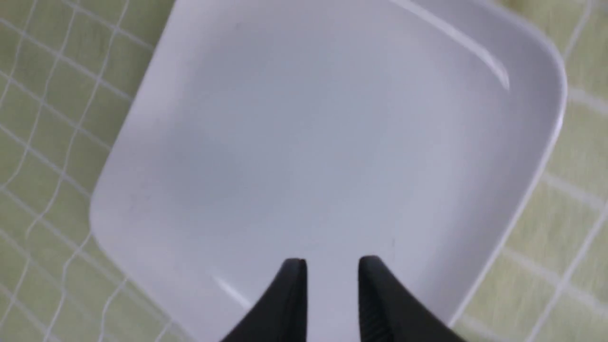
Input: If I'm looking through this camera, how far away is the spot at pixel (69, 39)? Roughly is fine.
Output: Approximately 35 cm.
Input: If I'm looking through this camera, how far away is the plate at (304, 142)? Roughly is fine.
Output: Approximately 27 cm.
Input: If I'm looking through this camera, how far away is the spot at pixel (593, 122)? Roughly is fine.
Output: Approximately 22 cm.
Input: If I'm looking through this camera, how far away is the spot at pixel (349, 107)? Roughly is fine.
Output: Approximately 26 cm.
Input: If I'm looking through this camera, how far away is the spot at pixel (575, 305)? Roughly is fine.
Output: Approximately 22 cm.
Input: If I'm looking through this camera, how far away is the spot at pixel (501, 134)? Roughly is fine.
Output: Approximately 22 cm.
